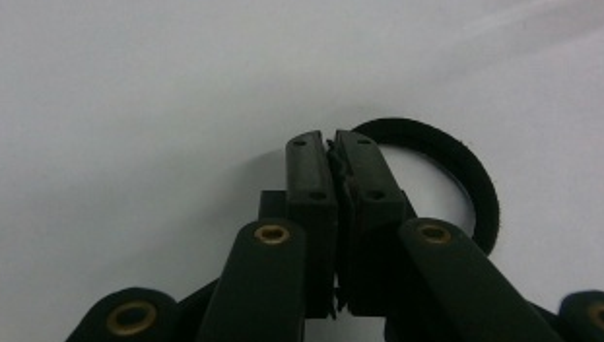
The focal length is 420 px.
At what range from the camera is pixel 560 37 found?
140mm

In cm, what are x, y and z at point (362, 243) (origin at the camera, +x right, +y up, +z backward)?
(1.1, -1.3, -7.9)

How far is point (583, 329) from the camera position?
2.28 inches

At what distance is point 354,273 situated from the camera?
0.081 meters

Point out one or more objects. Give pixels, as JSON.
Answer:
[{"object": "black ring", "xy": [443, 158]}]

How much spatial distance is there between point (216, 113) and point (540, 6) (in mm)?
116

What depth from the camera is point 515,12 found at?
0.143 meters

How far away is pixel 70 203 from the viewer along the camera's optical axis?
11.6cm

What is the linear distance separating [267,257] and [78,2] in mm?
125

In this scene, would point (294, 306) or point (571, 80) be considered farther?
point (571, 80)

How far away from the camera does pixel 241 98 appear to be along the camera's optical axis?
129 millimetres

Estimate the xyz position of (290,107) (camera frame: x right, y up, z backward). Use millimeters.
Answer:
(-4, 19, -128)

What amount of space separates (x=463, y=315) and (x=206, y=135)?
3.52 inches

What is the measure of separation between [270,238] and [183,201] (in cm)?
5.1

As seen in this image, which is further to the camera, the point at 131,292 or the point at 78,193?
the point at 78,193

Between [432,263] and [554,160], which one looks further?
[554,160]

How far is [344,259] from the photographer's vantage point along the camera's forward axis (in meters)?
0.083

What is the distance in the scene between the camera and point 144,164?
121 millimetres
